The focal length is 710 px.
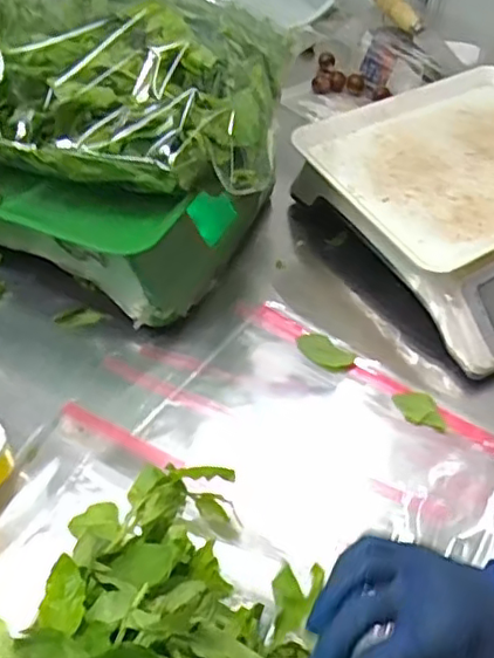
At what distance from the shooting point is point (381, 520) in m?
0.522

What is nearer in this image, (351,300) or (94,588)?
(94,588)

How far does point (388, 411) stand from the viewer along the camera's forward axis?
576 millimetres

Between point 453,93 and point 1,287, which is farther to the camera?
point 453,93

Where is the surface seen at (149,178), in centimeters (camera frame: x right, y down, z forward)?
(-7.3, -11.3, 53.7)

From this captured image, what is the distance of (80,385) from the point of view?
59.4 centimetres

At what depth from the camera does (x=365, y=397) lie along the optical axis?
1.910ft

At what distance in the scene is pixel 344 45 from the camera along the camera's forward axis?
0.863 meters

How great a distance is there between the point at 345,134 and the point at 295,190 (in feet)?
0.255

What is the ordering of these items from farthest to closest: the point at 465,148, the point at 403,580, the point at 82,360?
the point at 465,148 → the point at 82,360 → the point at 403,580

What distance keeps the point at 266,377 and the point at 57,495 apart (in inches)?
7.55

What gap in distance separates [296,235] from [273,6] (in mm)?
439

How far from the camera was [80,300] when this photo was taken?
65.0 cm

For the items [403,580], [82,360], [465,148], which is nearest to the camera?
[403,580]

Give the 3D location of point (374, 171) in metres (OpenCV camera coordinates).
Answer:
(0.117, -0.144, 0.639)

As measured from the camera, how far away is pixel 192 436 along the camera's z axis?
0.553m

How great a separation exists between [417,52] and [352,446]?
481 mm

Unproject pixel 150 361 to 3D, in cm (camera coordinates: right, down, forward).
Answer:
(-8.1, 2.7, 60.6)

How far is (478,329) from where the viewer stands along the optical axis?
57.7 centimetres

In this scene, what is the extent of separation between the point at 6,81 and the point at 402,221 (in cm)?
32.5

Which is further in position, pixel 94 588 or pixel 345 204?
pixel 345 204

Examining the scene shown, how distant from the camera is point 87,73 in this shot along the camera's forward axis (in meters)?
0.523

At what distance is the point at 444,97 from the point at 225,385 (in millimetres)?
394
